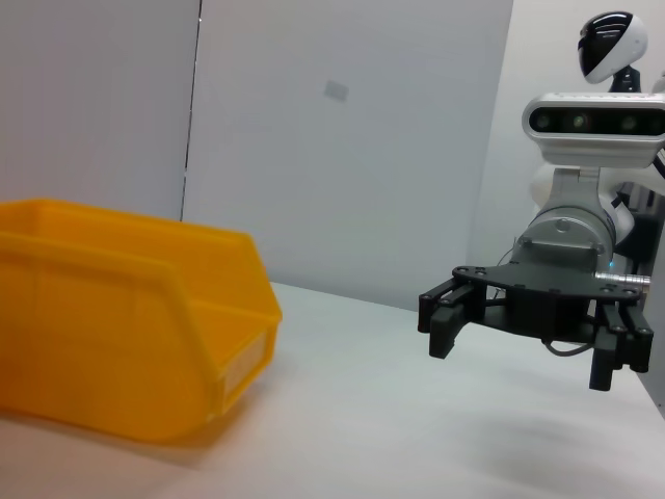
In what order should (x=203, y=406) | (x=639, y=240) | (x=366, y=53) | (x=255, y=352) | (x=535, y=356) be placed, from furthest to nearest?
(x=639, y=240) → (x=366, y=53) → (x=535, y=356) → (x=255, y=352) → (x=203, y=406)

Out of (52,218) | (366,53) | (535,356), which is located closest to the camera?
(52,218)

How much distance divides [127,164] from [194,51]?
20.7 centimetres

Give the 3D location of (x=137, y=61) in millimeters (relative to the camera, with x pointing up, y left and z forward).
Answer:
(220, 217, 738)

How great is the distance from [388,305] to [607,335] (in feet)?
1.722

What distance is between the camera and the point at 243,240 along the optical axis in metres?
0.490

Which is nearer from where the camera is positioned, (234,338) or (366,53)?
(234,338)

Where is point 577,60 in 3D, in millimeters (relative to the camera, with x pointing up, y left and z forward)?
(681, -893, 2271)

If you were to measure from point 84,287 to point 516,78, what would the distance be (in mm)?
2223

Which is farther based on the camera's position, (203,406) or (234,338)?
(234,338)

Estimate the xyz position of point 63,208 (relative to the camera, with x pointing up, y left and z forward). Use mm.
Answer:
(36, 213, 519)

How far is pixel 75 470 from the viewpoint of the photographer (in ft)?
1.183

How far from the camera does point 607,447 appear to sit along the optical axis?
19.44 inches

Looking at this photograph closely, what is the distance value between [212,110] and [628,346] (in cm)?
66.4

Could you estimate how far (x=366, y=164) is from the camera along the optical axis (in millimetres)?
840

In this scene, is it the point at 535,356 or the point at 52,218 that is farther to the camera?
the point at 535,356

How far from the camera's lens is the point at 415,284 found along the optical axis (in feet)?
2.795

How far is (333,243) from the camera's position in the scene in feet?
2.844

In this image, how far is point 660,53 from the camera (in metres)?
2.243

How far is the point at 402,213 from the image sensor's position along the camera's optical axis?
841mm

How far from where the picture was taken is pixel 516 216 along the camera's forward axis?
243.0 cm

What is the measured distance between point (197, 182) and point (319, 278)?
0.717ft

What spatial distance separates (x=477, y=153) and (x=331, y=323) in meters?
0.295
